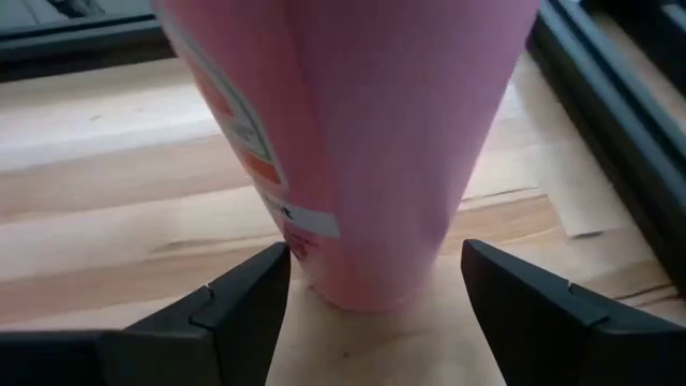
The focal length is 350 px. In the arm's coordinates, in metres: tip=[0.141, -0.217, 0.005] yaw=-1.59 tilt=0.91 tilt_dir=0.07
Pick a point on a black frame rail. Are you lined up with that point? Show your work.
Black frame rail: pixel (611, 118)
Spot straight below the gripper: (385, 275)
Offset right in the image: about 0.097 m
Offset up in the image: about 0.061 m
Image right, in the arm's axes = (cos(yaw), sin(yaw)) = (cos(-1.59), sin(-1.59)) = (-0.019, -1.000)
Image up, in the arm's axes = (-sin(yaw), cos(yaw)) = (1.000, -0.019)
Move = offset right * image right + offset up * image up = 0.097 * (-0.019, -1.000) + 0.061 * (1.000, -0.019) = (0.059, -0.098) m
Goal = tip + move = (0.141, -0.217) + (0.059, -0.098) = (0.200, -0.315) m
Length of the move = sqrt(0.059^2 + (-0.098)^2) = 0.114 m
Lined up (within 0.02 m)? 0.114 >= 0.02, so no
